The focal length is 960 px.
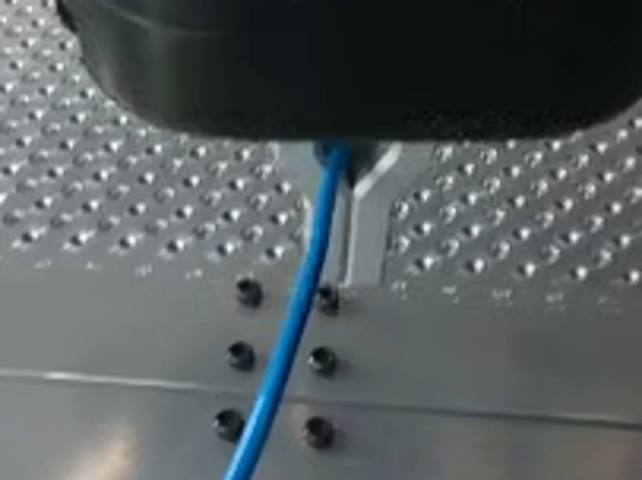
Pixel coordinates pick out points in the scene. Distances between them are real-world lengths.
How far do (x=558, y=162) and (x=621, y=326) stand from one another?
9.6 cm

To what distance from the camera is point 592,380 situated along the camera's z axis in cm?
34.7

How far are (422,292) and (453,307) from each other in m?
0.01

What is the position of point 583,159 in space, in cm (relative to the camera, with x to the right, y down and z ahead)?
(11.7, -3.6, 43.7)

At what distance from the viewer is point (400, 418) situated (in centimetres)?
33.1

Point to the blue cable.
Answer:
[273, 377]

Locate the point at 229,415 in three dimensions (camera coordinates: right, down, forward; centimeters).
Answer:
(-3.1, 5.9, 32.4)

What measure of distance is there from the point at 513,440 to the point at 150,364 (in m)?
0.13

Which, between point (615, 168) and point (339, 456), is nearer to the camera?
point (339, 456)

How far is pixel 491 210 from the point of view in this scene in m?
0.41

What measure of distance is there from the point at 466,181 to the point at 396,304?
0.266 ft

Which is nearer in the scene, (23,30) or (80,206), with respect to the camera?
(80,206)

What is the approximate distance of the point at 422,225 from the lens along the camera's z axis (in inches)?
15.83

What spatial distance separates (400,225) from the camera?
0.40 meters

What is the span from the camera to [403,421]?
330mm

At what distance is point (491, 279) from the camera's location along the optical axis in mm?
380

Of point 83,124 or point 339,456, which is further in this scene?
point 83,124

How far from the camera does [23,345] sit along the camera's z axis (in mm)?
346
